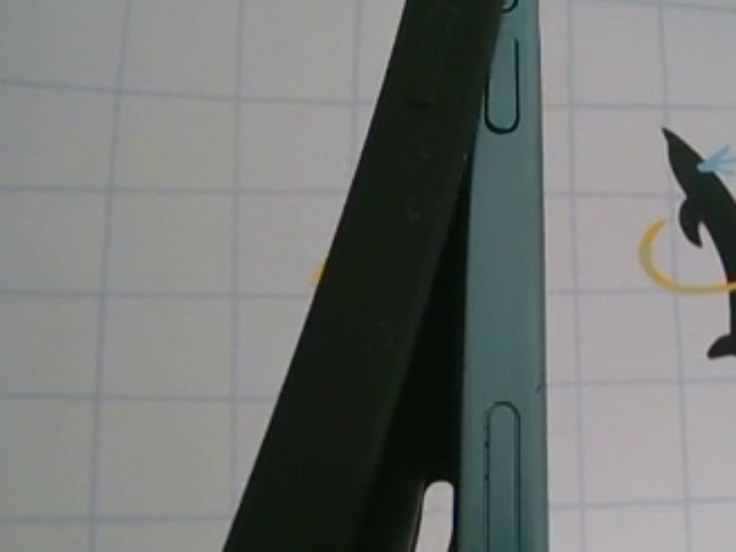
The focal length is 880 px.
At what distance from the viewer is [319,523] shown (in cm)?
7.2

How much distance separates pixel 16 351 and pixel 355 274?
1.868ft

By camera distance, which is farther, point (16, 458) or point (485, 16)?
point (16, 458)

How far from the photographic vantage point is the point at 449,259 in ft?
0.285

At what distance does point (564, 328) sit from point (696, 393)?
4.32 inches

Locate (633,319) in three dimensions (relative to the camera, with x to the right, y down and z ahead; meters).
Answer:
(0.195, 0.032, 0.626)

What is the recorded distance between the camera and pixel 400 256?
0.257 feet

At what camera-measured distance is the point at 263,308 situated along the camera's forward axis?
61.4 cm

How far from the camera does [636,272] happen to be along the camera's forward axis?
0.634 metres

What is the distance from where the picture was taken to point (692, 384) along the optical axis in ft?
2.028

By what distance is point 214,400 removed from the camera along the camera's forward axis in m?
0.599

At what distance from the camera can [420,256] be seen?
7.8 cm

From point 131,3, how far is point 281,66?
0.113m

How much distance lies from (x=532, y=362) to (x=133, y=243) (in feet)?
1.856

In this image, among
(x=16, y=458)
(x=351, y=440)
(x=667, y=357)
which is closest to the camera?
(x=351, y=440)

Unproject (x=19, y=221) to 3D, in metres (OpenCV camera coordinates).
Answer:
(-0.229, -0.036, 0.618)

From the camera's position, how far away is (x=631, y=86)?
66.6 centimetres

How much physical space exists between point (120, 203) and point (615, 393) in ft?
1.212

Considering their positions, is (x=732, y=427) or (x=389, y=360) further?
(x=732, y=427)

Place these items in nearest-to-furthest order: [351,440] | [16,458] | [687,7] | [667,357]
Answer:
1. [351,440]
2. [16,458]
3. [667,357]
4. [687,7]

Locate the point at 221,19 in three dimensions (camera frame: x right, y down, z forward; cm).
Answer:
(-10.3, -18.4, 65.8)

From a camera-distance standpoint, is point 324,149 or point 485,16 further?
point 324,149

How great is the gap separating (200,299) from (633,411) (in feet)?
1.026
